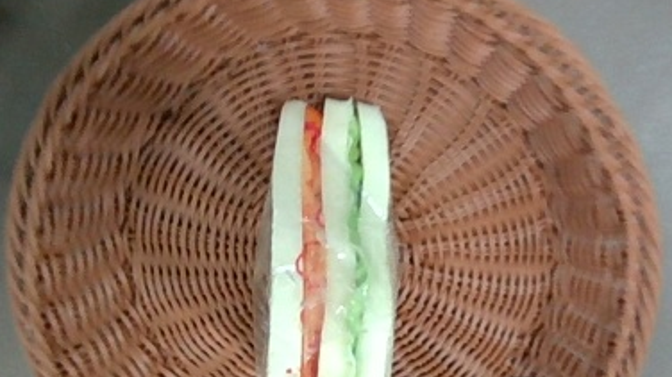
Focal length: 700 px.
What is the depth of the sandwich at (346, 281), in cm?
27.2
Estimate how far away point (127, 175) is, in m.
0.34
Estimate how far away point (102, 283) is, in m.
0.34
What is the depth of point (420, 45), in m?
0.33
